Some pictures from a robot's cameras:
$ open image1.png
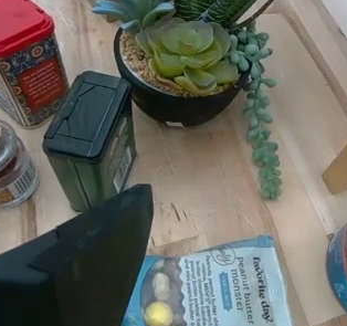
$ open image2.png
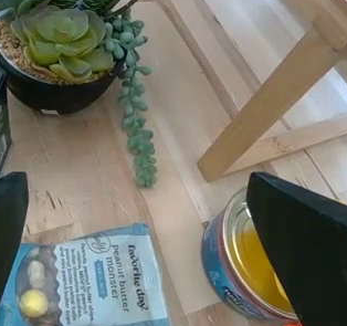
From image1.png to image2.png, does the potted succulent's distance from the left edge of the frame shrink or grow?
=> shrink
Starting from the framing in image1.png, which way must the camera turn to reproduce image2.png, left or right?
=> right
